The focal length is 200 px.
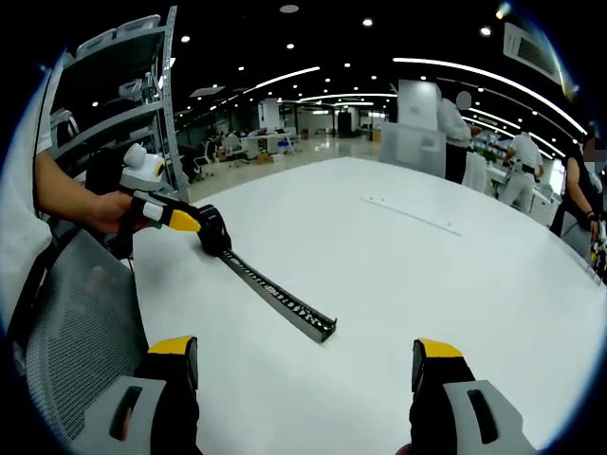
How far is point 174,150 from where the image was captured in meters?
0.861

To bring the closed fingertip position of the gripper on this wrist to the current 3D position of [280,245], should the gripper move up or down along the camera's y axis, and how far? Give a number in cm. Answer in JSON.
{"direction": "up", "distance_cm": 5.3}

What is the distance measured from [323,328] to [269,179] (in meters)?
0.622

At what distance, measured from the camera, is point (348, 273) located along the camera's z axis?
11.19 inches

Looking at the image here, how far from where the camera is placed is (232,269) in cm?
30.4

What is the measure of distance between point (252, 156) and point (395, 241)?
15.646ft

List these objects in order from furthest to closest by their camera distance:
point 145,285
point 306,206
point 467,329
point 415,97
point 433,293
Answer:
1. point 415,97
2. point 306,206
3. point 145,285
4. point 433,293
5. point 467,329

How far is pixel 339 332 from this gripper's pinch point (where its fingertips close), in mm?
99

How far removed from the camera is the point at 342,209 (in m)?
0.448

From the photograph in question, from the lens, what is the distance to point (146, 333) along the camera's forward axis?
20.0cm

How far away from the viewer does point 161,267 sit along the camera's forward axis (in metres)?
0.316

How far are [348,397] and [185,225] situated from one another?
0.298 metres

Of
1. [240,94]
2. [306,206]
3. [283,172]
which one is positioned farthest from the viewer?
[240,94]

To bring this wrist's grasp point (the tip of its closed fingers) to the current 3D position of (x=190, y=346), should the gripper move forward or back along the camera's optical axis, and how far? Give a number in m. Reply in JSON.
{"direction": "back", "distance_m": 0.038}

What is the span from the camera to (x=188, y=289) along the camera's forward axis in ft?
0.880

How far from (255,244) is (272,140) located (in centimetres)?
459.2

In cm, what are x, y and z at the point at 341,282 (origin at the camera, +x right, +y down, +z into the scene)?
(5.0, 5.8, 27.1)

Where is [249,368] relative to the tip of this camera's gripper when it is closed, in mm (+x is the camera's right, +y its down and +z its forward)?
(-63, 72, 49)

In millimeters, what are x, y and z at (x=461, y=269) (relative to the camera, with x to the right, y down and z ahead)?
(264, 49, 264)

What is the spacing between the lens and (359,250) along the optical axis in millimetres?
326

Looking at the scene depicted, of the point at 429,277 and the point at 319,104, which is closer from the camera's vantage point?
the point at 429,277

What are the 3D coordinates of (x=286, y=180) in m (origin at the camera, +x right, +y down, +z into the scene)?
(-0.066, -0.209, 0.674)

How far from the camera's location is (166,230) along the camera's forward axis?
1.502ft

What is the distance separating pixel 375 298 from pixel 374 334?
0.054 m

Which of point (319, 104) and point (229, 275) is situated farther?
point (319, 104)

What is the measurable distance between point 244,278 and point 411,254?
0.897 feet

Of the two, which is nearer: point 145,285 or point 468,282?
point 468,282
